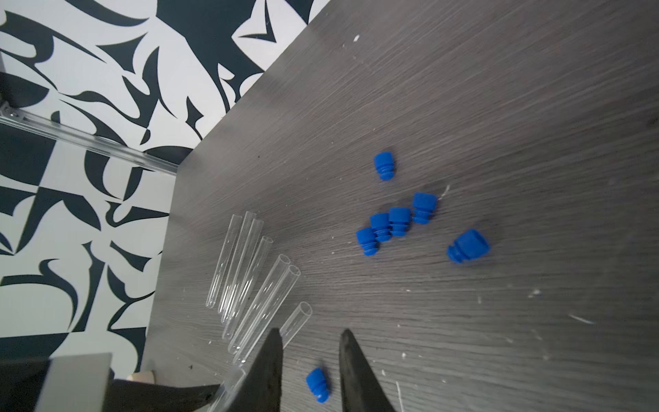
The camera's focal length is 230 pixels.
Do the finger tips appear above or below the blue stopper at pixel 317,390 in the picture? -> Above
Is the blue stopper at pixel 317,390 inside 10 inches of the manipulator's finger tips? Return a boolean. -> True
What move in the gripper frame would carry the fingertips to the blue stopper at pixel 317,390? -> Left by 0.1 inches; down by 5.1 inches; forward by 1.9 inches
